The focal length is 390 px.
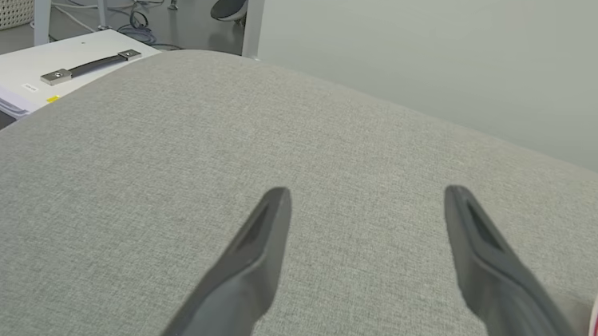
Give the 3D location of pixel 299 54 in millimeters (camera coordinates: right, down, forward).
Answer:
(4, -218, 755)

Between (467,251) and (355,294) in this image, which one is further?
(355,294)

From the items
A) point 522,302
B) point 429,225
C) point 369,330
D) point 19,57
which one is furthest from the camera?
point 19,57

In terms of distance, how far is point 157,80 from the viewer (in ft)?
1.409

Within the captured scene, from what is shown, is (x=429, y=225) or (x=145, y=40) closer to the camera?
(x=429, y=225)

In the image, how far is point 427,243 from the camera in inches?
11.19

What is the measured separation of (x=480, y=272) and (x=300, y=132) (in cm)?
30.7

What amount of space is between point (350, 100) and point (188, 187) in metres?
0.240

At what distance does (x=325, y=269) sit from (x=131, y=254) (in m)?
0.118

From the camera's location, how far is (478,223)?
0.086 meters

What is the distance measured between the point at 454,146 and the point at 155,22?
1.371 metres

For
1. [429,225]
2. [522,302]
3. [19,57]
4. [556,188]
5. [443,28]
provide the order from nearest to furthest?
[522,302] → [429,225] → [556,188] → [443,28] → [19,57]

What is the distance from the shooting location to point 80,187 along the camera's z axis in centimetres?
28.3

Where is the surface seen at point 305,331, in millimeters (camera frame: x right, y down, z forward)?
(4, 93, 222)

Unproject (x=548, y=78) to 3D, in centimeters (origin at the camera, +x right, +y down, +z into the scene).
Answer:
(42.7, -15.5, 61.6)

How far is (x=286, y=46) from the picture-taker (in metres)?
0.755

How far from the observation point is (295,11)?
0.713 metres

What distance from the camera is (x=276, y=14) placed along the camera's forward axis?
2.393 feet

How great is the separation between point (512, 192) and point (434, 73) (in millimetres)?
380

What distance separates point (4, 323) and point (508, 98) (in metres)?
0.720

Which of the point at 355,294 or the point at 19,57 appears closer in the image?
the point at 355,294

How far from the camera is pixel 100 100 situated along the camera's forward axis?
1.269 feet

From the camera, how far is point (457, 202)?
0.304 feet
